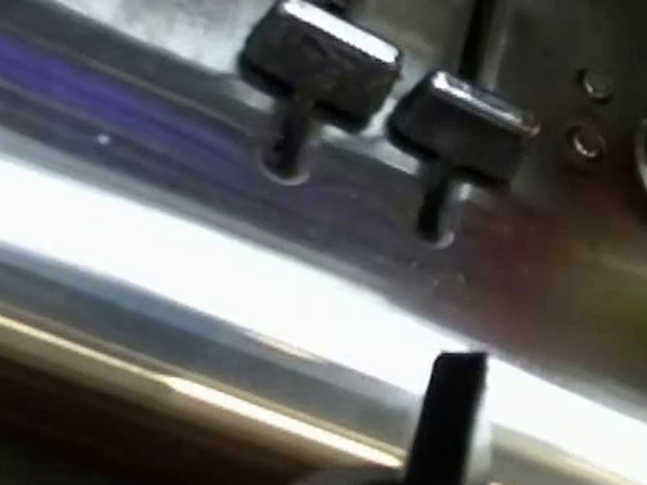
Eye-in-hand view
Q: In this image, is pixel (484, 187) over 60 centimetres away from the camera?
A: No
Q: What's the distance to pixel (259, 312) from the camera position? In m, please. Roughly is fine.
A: ~0.24 metres
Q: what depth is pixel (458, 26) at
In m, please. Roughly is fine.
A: ~0.28 metres
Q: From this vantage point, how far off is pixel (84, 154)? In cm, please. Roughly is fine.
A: ~24 centimetres
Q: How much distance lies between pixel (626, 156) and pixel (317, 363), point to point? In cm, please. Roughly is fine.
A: ~10 centimetres
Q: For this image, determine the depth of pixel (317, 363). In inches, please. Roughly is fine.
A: ~10 inches
